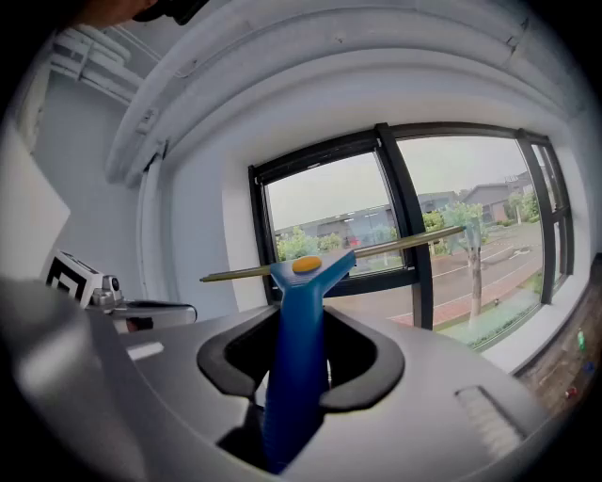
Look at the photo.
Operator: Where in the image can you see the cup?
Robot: I can't see the cup here.
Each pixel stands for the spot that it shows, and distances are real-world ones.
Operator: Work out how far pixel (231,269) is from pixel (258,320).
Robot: Taking depth into account, pixel (231,269) and pixel (258,320) are 66.2cm apart.
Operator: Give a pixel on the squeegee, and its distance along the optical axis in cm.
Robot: (302,300), 8.9cm
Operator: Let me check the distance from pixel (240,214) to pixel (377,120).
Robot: A string stretched from pixel (240,214) to pixel (377,120) would measure 99.2cm.
